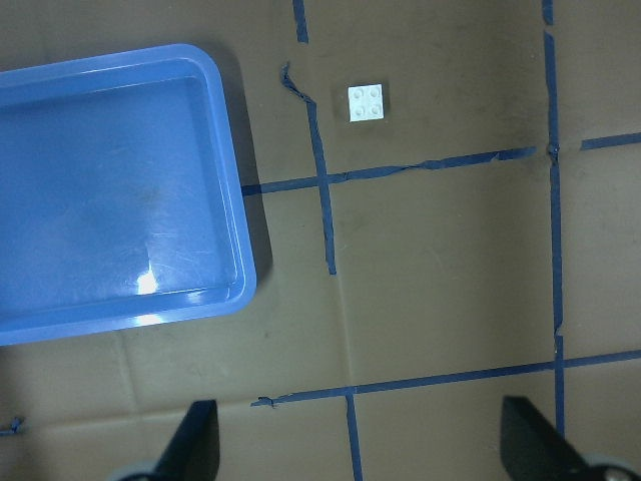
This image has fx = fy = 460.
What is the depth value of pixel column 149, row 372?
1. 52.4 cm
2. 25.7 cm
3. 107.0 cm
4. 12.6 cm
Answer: 1
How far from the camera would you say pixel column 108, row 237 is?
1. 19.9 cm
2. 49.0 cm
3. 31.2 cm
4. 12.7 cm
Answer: 2
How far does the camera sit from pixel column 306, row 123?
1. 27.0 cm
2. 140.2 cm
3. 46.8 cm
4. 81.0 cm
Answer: 3
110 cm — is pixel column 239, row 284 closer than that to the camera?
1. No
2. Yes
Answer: 2
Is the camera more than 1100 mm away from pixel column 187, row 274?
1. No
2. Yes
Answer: 1
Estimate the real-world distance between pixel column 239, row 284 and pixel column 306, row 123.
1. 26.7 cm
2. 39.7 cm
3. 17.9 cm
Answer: 3
